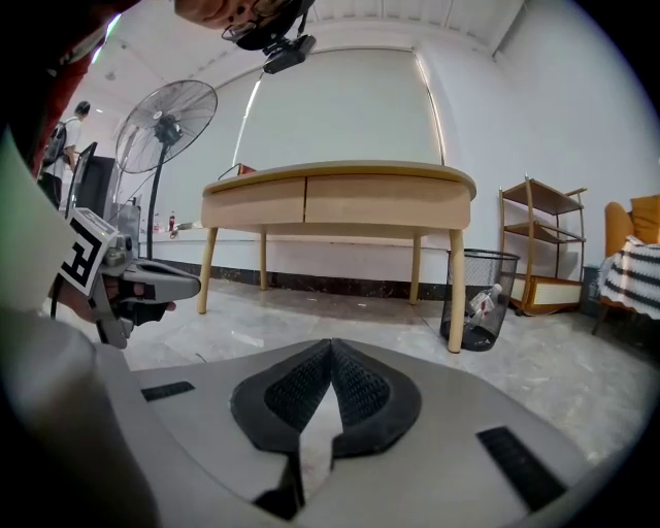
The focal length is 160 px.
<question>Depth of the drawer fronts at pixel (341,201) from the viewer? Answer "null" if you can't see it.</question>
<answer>13.6 inches.</answer>
